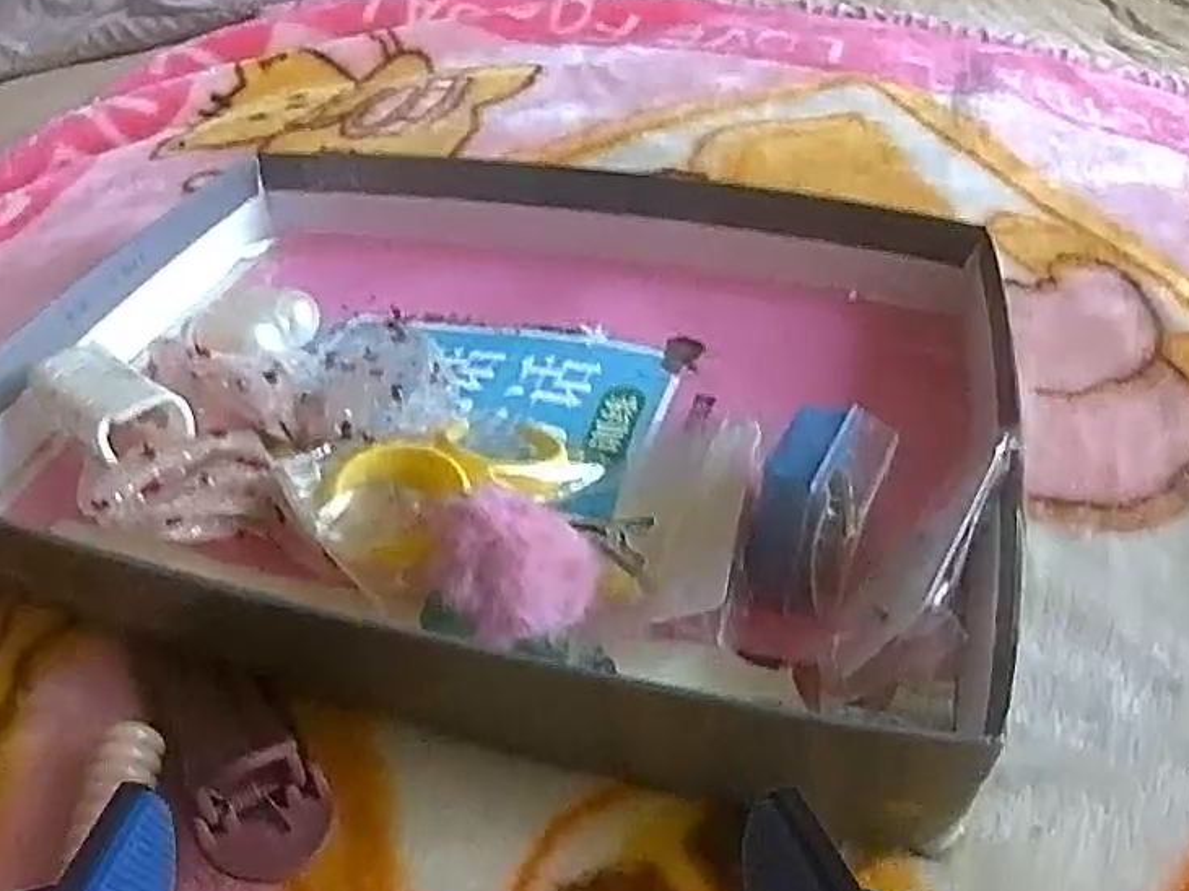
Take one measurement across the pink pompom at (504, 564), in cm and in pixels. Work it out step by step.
Actual span ≈ 3.6 cm
Opposite edges: (435, 550), (597, 585)
Apparent span = √((597 - 435)² + (585 - 550)²) = 166 px
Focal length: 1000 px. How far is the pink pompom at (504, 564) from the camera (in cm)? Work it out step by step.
Distance from the camera = focal length · actual span / apparent span = 1000 · 3.6 / 166 = 21.7 cm
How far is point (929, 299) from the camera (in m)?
0.33
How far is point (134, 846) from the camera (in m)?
0.11
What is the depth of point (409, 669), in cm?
20.9
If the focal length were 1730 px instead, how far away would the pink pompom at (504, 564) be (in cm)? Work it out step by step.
Distance from the camera = focal length · actual span / apparent span = 1730 · 3.6 / 166 = 37.5 cm
